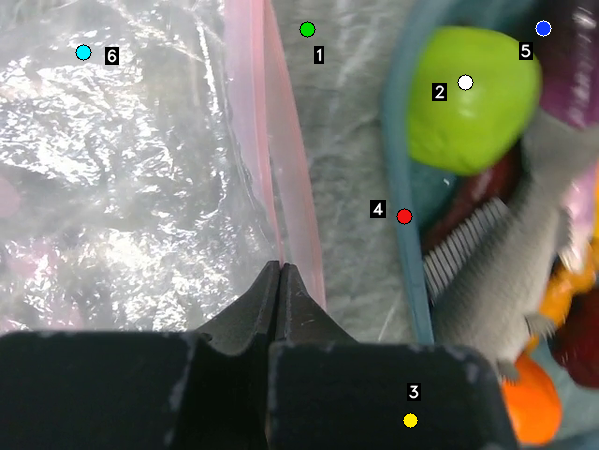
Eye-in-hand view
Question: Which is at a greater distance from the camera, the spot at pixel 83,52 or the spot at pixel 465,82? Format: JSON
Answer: {"value": "spot at pixel 83,52"}

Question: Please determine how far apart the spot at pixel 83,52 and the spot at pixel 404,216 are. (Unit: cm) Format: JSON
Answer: {"value_cm": 19.4}

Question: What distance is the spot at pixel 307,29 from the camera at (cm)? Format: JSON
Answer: {"value_cm": 22.0}

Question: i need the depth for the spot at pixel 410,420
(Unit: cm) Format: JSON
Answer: {"value_cm": 2.9}

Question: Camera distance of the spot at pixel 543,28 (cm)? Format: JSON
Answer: {"value_cm": 19.5}

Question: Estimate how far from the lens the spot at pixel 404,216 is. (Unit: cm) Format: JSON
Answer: {"value_cm": 18.4}

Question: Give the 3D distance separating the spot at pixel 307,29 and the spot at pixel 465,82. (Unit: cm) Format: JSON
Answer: {"value_cm": 10.2}

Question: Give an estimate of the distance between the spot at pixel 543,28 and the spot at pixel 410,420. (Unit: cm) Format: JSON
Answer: {"value_cm": 24.0}

